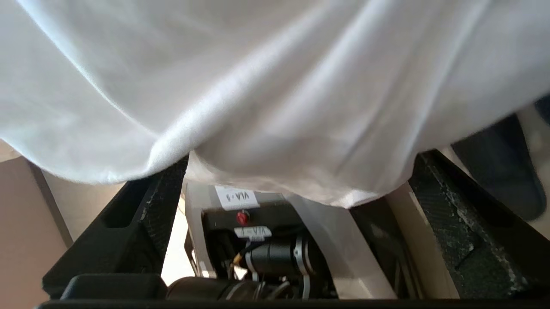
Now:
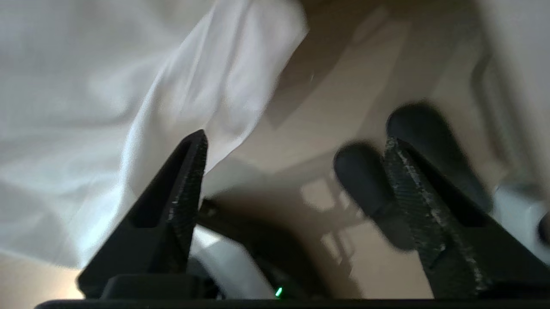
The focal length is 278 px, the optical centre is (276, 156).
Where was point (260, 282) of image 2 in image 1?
[354, 235]
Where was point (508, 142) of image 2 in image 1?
out of view
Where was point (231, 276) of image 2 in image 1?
[323, 225]
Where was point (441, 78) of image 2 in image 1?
out of view
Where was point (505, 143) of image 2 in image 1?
out of view
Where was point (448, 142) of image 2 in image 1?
out of view
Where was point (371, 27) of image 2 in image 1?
out of view
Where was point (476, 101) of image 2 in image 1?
out of view
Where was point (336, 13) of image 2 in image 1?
out of view
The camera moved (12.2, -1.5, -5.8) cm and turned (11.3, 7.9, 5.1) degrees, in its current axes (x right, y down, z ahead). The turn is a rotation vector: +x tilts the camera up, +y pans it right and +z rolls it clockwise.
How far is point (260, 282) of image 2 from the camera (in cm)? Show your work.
Same point in image 1: (354, 235)
Lens distortion: small
Corrected for the turn = (354, 235) rotated by (-11.3, -7.9, -5.1) degrees = (328, 289)
Disparity in x = 328 - 260 = 68 px
Pixels from centre = 328 - 276 = 52 px
Depth = (focal length · move right - pixels from centre · move ahead) / disparity = (278 · 12.2 - 52 · (-5.8)) / 68 = (3391.6 - (-301.6)) / 68 = 3693.2 / 68 = 54.3 cm
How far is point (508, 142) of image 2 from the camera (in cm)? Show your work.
Same point in image 1: out of view, so can't triangulate
Estimated depth ≈ 55.4 cm
